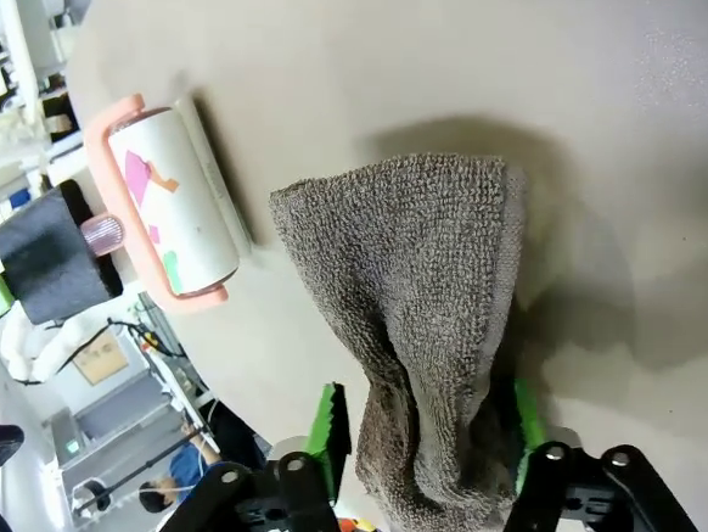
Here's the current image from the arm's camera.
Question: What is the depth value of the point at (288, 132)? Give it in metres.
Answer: about 0.19 m

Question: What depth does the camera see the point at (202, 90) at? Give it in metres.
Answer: about 0.23 m

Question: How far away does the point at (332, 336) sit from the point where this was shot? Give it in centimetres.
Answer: about 26 cm

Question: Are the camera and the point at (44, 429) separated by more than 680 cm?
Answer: nope

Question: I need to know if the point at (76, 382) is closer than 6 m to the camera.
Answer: yep

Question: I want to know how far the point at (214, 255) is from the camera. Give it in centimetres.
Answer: about 24 cm

